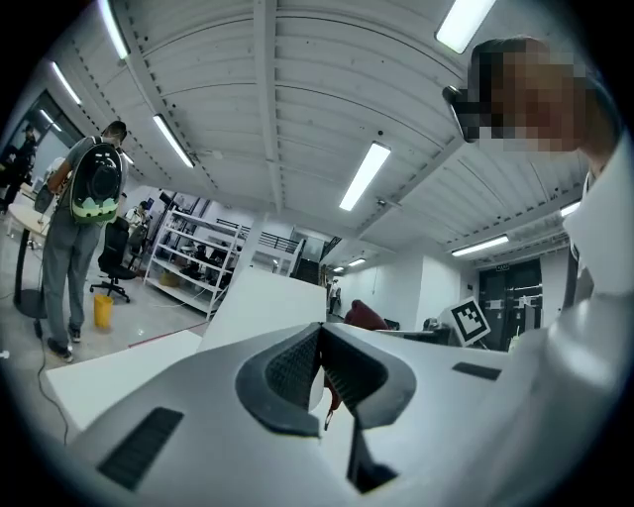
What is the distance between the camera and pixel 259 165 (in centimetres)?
242.4

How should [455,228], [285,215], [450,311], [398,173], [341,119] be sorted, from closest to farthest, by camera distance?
[450,311], [341,119], [398,173], [455,228], [285,215]

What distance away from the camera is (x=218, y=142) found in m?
1.95

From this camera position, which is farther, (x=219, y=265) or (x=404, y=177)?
(x=219, y=265)

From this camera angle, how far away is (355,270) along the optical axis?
5508mm

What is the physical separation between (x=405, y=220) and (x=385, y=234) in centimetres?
74.7

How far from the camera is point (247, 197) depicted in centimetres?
359.0

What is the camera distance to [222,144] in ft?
6.57

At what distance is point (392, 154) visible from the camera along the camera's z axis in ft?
5.19

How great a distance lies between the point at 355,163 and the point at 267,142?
1.24 meters

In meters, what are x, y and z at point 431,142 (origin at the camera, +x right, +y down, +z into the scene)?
(1.289, -1.239, 1.211)

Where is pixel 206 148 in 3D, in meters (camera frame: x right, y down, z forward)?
(-2.106, -1.961, 2.092)

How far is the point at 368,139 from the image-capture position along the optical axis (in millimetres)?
1494

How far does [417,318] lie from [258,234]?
3.92 metres

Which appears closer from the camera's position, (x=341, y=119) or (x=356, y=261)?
(x=341, y=119)

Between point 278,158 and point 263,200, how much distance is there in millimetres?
1646

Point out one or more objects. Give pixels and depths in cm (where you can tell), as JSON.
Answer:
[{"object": "backpack", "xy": [97, 183]}, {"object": "lamp", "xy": [366, 176], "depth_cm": 157.1}, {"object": "cloth", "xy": [367, 315], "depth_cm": 21.8}]

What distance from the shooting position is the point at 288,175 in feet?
8.29
